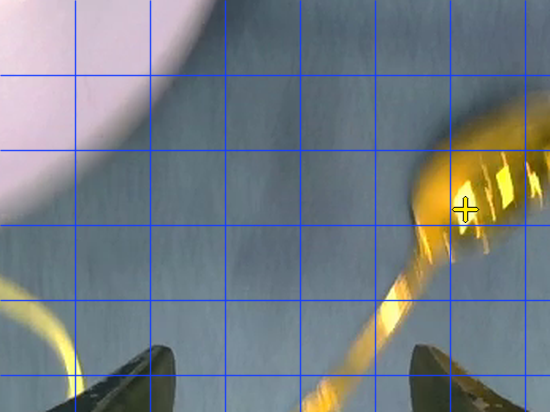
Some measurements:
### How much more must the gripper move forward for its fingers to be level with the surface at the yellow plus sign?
0.046 metres

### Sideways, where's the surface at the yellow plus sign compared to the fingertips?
Right 0.049 metres

